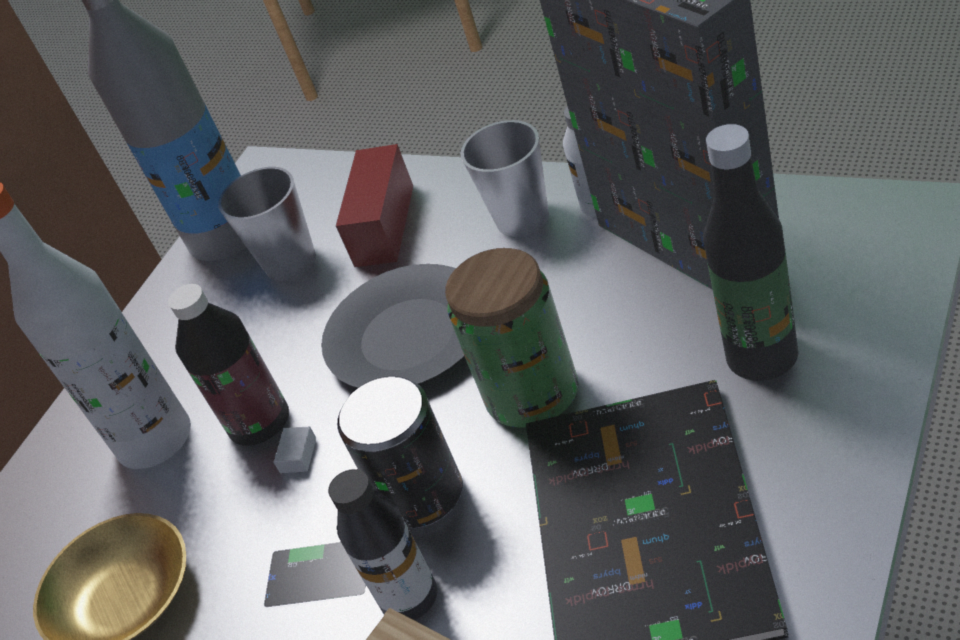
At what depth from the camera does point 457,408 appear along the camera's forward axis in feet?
3.635

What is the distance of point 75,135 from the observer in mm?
1602

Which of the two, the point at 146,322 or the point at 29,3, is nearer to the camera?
the point at 146,322

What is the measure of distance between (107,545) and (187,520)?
2.74 inches

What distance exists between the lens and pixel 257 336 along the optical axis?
1247 millimetres

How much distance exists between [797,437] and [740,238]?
17.1cm

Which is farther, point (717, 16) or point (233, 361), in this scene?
point (233, 361)

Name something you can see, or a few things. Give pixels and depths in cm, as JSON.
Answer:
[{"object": "plate", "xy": [393, 328], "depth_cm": 119.7}]

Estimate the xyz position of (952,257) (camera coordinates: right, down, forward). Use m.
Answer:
(0.404, -0.053, 1.080)

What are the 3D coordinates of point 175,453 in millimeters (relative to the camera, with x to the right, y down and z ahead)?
(-280, 123, 1161)

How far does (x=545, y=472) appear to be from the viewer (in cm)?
101.5

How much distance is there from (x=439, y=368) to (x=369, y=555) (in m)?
0.259

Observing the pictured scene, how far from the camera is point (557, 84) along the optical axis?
258.6 centimetres

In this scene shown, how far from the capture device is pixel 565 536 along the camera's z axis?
96.6 cm

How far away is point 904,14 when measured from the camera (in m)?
2.444

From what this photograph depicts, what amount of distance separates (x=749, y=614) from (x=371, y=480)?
0.997 feet

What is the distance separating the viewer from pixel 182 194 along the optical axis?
1289mm

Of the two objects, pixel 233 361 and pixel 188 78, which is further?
pixel 188 78
